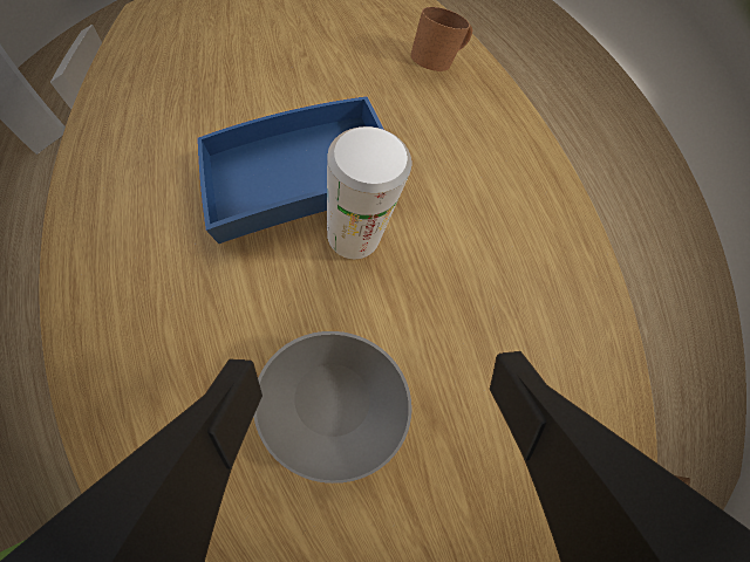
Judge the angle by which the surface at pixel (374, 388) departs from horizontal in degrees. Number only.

52

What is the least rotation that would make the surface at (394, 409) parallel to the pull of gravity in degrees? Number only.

26

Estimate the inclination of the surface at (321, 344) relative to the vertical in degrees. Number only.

26

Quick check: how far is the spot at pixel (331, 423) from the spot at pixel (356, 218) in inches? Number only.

7.1

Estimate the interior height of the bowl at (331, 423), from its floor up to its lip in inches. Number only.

1.9

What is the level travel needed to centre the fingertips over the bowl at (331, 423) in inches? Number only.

1.5

